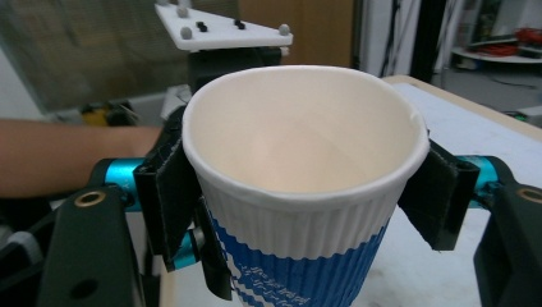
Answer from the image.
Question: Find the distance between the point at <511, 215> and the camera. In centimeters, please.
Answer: ~6.1cm

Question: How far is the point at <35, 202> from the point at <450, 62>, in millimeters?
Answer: ~3137mm

